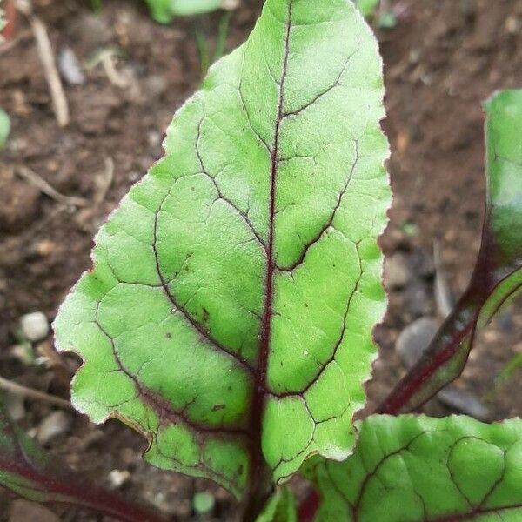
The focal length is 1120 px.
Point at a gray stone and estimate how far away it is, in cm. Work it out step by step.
Position in the image: (464, 403)
Edges: (439, 391), (489, 415)
Span in the image = sqrt((489 - 439)**2 + (415 - 391)**2) = 55 px
Actual span ~ 1.7 cm
Depth = focal length * actual span / span in the image = 1120 * 1.7 / 55 = 34.6 cm
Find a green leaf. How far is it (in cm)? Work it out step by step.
Position in the image: (279, 507)
Edges: (256, 521), (293, 496)
Span in the image = sqrt((293 - 256)**2 + (521 - 496)**2) = 45 px
Actual span ~ 1.1 cm
Depth = focal length * actual span / span in the image = 1120 * 1.1 / 45 = 27.4 cm
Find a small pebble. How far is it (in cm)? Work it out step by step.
Position in the image: (416, 339)
Edges: (401, 359), (431, 318)
Span in the image = sqrt((431 - 401)**2 + (359 - 318)**2) = 51 px
Actual span ~ 1.6 cm
Depth = focal length * actual span / span in the image = 1120 * 1.6 / 51 = 35.1 cm
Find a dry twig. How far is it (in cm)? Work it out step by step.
Position in the image: (50, 188)
Edges: (16, 169), (87, 205)
Span in the image = sqrt((87 - 16)**2 + (205 - 169)**2) = 80 px
Actual span ~ 2.4 cm
Depth = focal length * actual span / span in the image = 1120 * 2.4 / 80 = 33.6 cm
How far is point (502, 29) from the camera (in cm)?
38.5
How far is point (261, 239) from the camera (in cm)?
25.7
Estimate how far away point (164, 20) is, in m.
0.38
